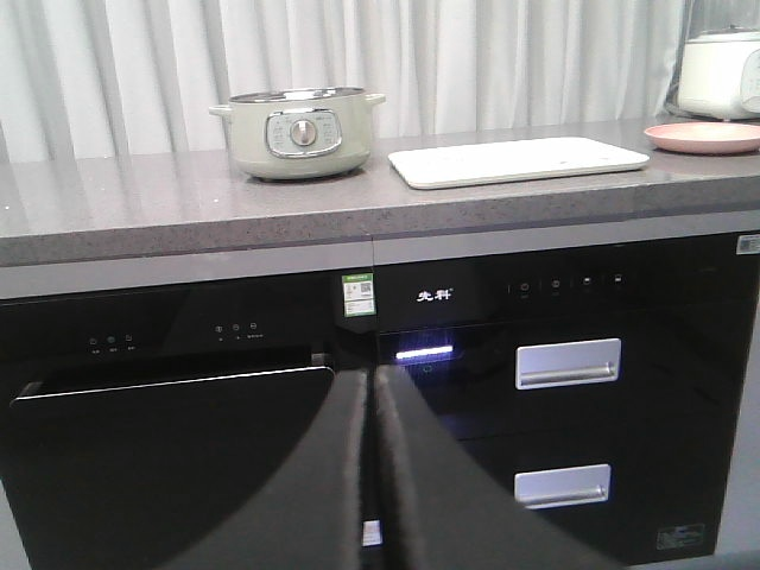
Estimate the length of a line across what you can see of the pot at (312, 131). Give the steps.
Actual size ~ 23.4 cm
Edges: (230, 139), (370, 127)
Apparent size = sqrt((370 - 230)**2 + (139 - 127)**2) = 141 px
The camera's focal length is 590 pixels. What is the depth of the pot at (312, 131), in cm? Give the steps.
Depth = focal length * actual size / apparent size = 590 * 23.4 / 141 = 97.9 cm
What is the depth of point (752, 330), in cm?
91.7
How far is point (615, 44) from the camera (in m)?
1.37
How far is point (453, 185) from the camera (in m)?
0.87
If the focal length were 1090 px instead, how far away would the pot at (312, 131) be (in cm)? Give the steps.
Depth = focal length * actual size / apparent size = 1090 * 23.4 / 141 = 180.9 cm
